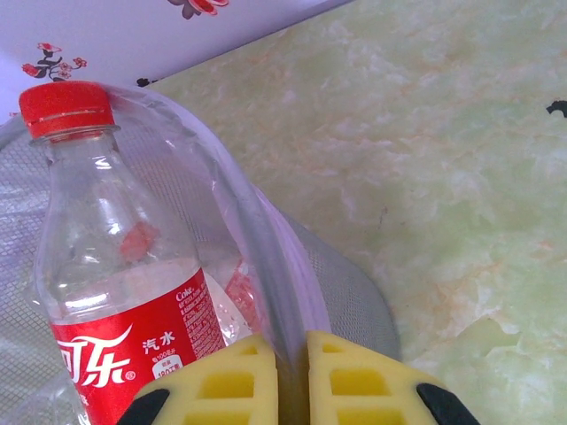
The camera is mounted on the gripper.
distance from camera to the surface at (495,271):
30.7 cm
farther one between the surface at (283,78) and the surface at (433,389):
the surface at (283,78)
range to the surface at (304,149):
42.8 cm
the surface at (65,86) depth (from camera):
12.6 cm
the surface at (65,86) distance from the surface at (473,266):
33.1 cm
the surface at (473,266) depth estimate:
31.5 cm
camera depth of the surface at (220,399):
6.1 cm
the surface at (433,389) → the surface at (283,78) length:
46.5 cm
